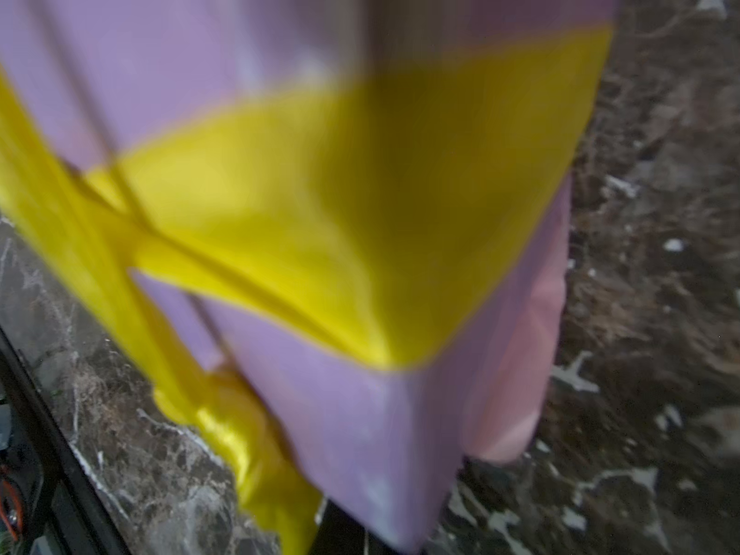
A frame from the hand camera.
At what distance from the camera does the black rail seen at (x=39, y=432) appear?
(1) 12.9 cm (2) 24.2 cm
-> (2) 24.2 cm
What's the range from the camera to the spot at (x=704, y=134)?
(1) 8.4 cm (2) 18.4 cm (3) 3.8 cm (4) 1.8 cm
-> (1) 8.4 cm
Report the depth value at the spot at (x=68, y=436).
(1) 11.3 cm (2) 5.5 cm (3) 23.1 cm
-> (3) 23.1 cm
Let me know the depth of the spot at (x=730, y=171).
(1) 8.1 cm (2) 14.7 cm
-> (1) 8.1 cm
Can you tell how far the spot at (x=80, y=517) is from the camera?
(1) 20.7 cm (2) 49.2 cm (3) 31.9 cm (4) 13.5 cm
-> (1) 20.7 cm
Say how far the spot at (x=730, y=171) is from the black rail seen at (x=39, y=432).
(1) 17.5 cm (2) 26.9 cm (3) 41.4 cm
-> (3) 41.4 cm
